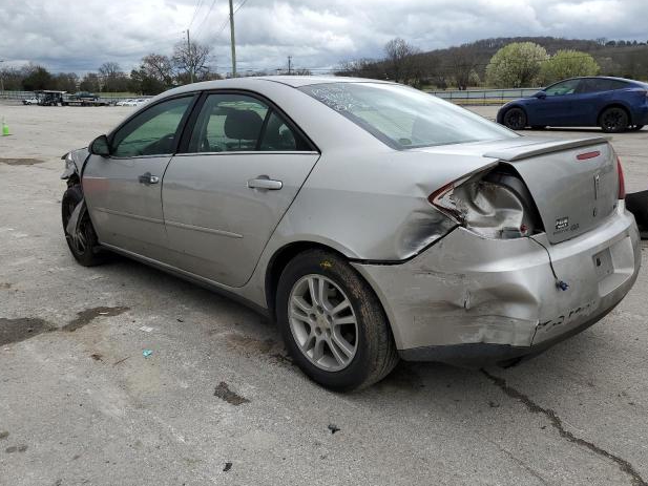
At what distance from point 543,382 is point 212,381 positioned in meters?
1.74

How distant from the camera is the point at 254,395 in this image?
9.50 feet

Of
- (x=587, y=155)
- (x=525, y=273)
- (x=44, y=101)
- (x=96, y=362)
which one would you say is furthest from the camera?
(x=44, y=101)

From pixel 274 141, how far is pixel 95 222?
2.36 m

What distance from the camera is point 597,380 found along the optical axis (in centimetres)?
294

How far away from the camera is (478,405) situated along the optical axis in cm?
276

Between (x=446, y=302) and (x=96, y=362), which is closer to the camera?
(x=446, y=302)

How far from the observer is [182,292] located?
443 centimetres

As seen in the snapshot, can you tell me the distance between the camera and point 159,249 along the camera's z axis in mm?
3990

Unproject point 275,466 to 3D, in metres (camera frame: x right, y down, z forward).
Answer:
(-0.20, 0.93, 2.35)

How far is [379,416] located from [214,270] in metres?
1.40

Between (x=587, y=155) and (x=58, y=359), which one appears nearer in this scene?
(x=587, y=155)

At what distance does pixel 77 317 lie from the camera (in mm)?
3973

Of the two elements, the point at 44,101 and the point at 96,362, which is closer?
the point at 96,362

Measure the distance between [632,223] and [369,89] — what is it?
1694 millimetres

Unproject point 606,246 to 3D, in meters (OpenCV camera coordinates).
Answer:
(1.33, 0.01, 2.66)

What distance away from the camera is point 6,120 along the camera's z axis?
3132cm

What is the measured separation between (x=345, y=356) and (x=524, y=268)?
981mm

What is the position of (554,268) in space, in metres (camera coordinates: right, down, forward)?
(0.96, 0.10, 2.34)

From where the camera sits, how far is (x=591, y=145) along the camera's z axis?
281cm

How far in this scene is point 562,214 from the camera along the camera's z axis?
8.15 ft

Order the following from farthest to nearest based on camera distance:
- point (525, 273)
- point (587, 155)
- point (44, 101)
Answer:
point (44, 101) > point (587, 155) > point (525, 273)

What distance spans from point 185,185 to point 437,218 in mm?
1831
